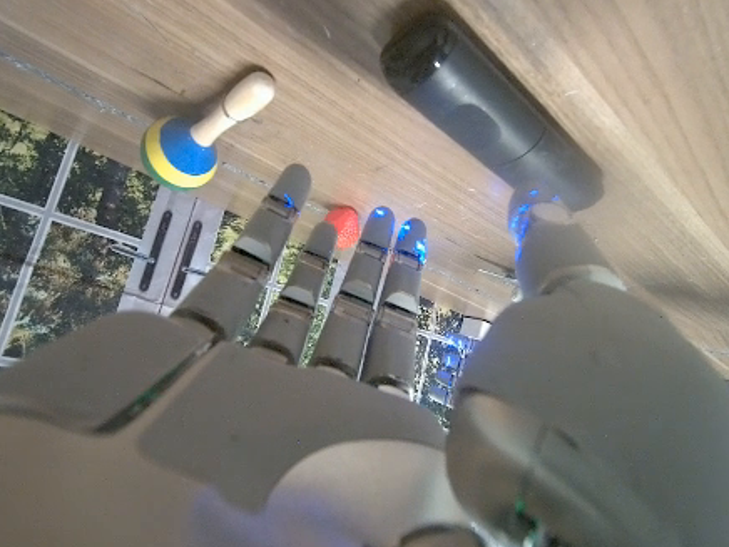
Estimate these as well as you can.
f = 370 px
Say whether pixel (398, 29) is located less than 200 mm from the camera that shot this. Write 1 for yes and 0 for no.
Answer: 1
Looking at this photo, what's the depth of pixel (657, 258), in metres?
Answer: roughly 0.269 m
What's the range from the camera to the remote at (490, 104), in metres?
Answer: roughly 0.157 m
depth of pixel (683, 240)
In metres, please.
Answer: roughly 0.233 m
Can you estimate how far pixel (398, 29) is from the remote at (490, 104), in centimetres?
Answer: roughly 4.9 cm
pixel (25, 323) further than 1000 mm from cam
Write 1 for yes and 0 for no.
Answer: 0
